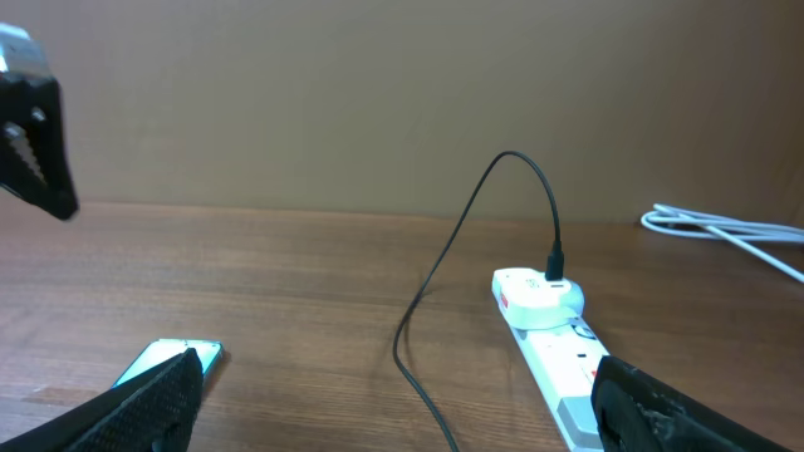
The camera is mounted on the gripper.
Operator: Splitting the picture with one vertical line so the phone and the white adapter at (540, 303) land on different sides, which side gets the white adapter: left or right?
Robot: right
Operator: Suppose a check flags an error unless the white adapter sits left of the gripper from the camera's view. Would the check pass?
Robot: no
